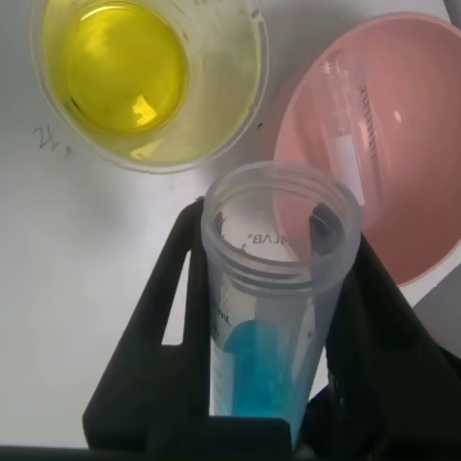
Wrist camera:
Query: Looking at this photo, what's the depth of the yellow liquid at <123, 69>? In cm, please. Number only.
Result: 22.7
